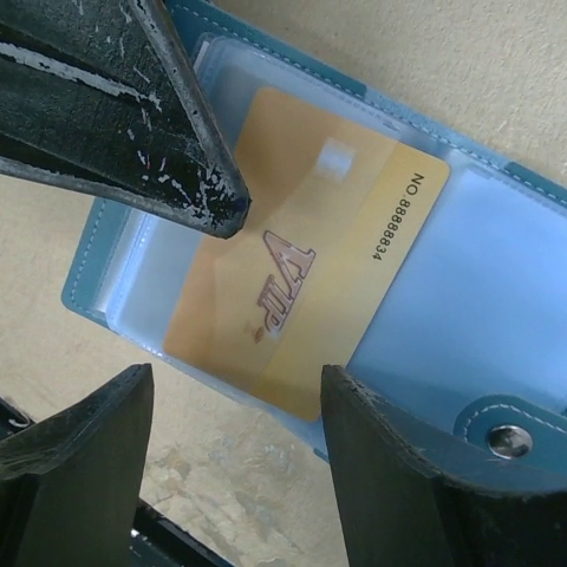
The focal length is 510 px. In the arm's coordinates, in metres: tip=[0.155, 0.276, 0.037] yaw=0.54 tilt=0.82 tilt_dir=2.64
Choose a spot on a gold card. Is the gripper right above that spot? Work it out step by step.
Gold card: at (285, 288)
Going straight down, the gripper lands at: (252, 371)
Gap right in the picture ≈ 0.011 m
Gap up in the picture ≈ 0.027 m
Picture right, in the arm's axes = (cos(yaw), sin(yaw)) = (cos(0.54), sin(0.54)) = (0.858, 0.514)
Picture up, in the arm's axes = (-sin(yaw), cos(yaw)) = (-0.514, 0.858)
Move = gap right × picture right + gap up × picture up = 0.011 × (0.858, 0.514) + 0.027 × (-0.514, 0.858) = (-0.004, 0.029) m
New position = tip + move = (0.155, 0.276) + (-0.004, 0.029) = (0.151, 0.305) m
Length of the move = √((-0.004)² + 0.029²) = 0.029 m
Lined up (within 0.02 m)? 0.029 ≥ 0.02, so no
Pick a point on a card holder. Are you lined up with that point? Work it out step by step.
Card holder: at (549, 310)
Going straight down, the gripper lands at: (252, 371)
Gap right in the picture ≈ 0.079 m
Gap up in the picture ≈ 0.024 m
Picture right, in the arm's axes = (cos(yaw), sin(yaw)) = (cos(0.54), sin(0.54)) = (0.858, 0.514)
Picture up, in the arm's axes = (-sin(yaw), cos(yaw)) = (-0.514, 0.858)
Move = gap right × picture right + gap up × picture up = 0.079 × (0.858, 0.514) + 0.024 × (-0.514, 0.858) = (0.055, 0.061) m
New position = tip + move = (0.155, 0.276) + (0.055, 0.061) = (0.210, 0.337) m
Length of the move = √(0.055² + 0.061²) = 0.082 m
Lined up (within 0.02 m)? 0.082 ≥ 0.02, so no
